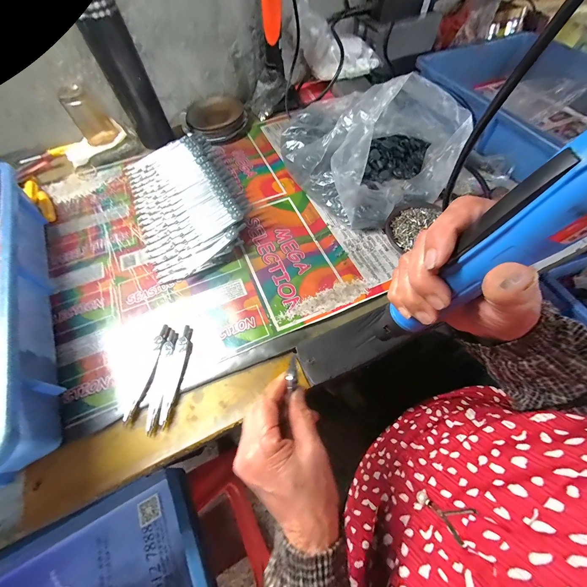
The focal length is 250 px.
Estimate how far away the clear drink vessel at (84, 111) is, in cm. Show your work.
Endpoints: (66, 86), (108, 143)
True size ~ 13.3 cm
Size in the image = sqrt((108 - 66)**2 + (143 - 86)**2) = 71 px
Depth = focal length * true size / size in the image = 250 * 13.3 / 71 = 46.8 cm
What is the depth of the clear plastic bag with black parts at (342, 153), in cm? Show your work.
Endpoints: (304, 192), (467, 109)
True size ~ 29.0 cm
Size in the image = sqrt((467 - 304)**2 + (192 - 109)**2) = 183 px
Depth = focal length * true size / size in the image = 250 * 29.0 / 183 = 39.6 cm
